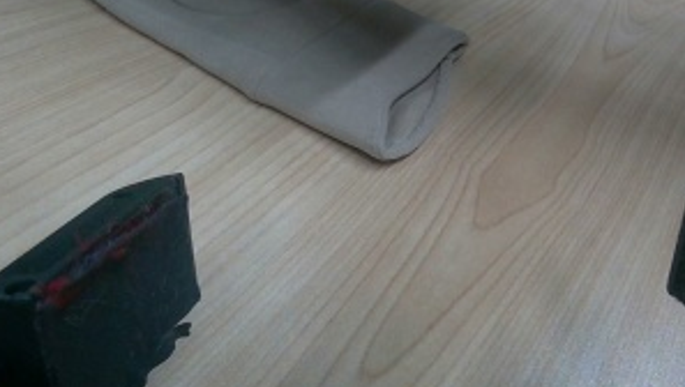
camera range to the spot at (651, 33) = 23.9 cm
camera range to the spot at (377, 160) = 17.3 cm
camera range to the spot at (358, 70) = 20.5 cm
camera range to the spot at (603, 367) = 12.3 cm
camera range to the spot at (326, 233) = 15.1 cm
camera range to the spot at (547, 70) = 21.3 cm
